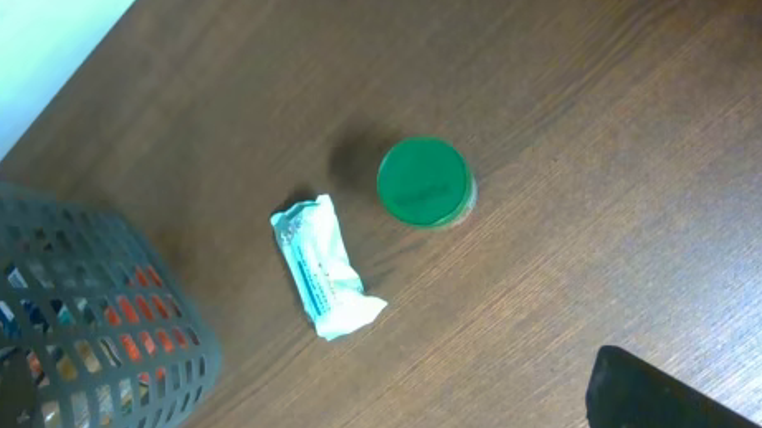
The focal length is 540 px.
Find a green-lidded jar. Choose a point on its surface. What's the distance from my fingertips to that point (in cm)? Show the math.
Where the fingertips would meet: pixel (314, 375), depth ~ 9.5 cm
Green-lidded jar: pixel (425, 182), depth ~ 38.9 cm
Ahead = object depth - fingertip depth = 38.9 - 9.5 = 29.4 cm
Right of the fingertips ~ 8.0 cm
Down from the fingertips ~ -3.2 cm
Total distance = sqrt(ahead**2 + right**2 + down**2) = sqrt(29.4**2 + 8.0**2 + (-3.2)**2) = 30.6 cm
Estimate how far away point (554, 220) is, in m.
0.433
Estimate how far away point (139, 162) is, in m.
0.584
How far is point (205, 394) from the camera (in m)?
0.492
